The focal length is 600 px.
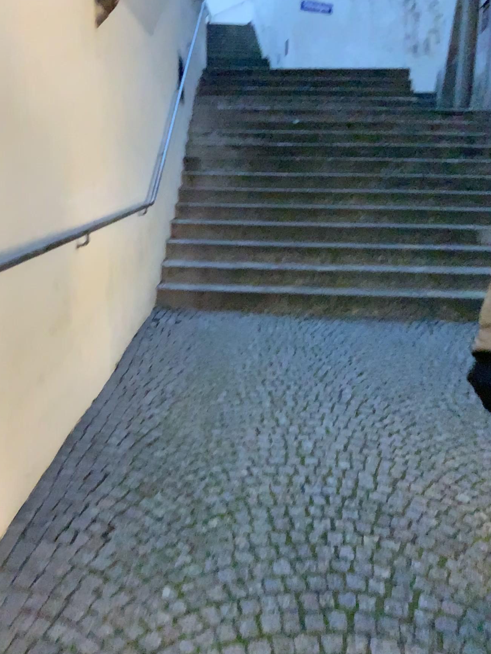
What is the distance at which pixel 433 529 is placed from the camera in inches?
79.2

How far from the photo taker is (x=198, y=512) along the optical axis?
80.4 inches

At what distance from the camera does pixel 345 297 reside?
480 cm

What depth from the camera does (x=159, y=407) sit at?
285 cm

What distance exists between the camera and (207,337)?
156 inches

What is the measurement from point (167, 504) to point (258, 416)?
2.75ft

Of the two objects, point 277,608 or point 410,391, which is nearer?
point 277,608

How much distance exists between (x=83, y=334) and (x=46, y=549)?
3.44 feet

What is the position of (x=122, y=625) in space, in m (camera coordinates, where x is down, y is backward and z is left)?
(0.76, -1.53, 0.31)

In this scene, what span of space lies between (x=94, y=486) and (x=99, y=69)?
1.87 metres

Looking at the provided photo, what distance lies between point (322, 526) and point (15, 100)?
167cm

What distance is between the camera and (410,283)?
4965 mm

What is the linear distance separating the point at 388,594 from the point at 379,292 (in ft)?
11.1

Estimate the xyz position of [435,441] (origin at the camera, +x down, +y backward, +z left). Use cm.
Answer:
(50, -263, -83)

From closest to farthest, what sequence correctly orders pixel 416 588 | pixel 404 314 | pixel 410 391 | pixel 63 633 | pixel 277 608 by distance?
pixel 63 633, pixel 277 608, pixel 416 588, pixel 410 391, pixel 404 314

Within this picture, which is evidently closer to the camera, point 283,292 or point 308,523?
point 308,523

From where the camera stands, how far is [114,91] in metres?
2.99

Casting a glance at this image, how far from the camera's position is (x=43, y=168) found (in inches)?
80.8

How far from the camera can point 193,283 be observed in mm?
4839

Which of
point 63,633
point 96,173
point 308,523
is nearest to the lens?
point 63,633

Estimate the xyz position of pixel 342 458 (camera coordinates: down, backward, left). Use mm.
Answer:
(539, -2466, -398)

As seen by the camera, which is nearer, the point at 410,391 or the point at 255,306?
the point at 410,391

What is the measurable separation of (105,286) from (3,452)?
4.37 feet
